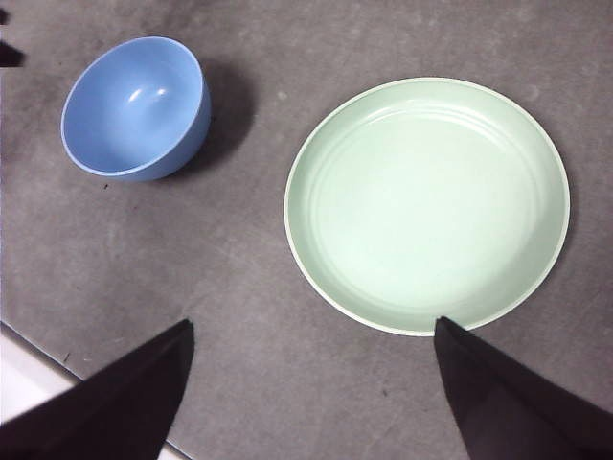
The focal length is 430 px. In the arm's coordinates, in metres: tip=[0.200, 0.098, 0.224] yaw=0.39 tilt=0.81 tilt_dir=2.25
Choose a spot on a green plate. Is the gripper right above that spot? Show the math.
Green plate: at (428, 196)
Spot straight below the gripper: (393, 379)
Offset right in the image: about 0.036 m
Offset up in the image: about 0.133 m
Image right, in the arm's axes = (cos(yaw), sin(yaw)) = (cos(0.39), sin(0.39)) = (0.925, 0.380)
Image up, in the arm's axes = (-sin(yaw), cos(yaw)) = (-0.380, 0.925)
Move = offset right * image right + offset up * image up = 0.036 * (0.925, 0.380) + 0.133 * (-0.380, 0.925) = (-0.017, 0.137) m
New position = tip + move = (0.200, 0.098) + (-0.017, 0.137) = (0.183, 0.235) m
Distance to move = sqrt((-0.017)^2 + 0.137^2) = 0.138 m
Lined up (within 0.02 m)? 0.138 >= 0.02, so no
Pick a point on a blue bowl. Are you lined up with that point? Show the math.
Blue bowl: at (137, 114)
Spot straight below the gripper: (393, 379)
Offset right in the image: about -0.228 m
Offset up in the image: about 0.243 m
Image right, in the arm's axes = (cos(yaw), sin(yaw)) = (cos(0.39), sin(0.39)) = (0.925, 0.380)
Image up, in the arm's axes = (-sin(yaw), cos(yaw)) = (-0.380, 0.925)
Move = offset right * image right + offset up * image up = -0.228 * (0.925, 0.380) + 0.243 * (-0.380, 0.925) = (-0.303, 0.138) m
New position = tip + move = (0.200, 0.098) + (-0.303, 0.138) = (-0.103, 0.236) m
Distance to move = sqrt((-0.303)^2 + 0.138^2) = 0.333 m
Lined up (within 0.02 m)? 0.333 >= 0.02, so no
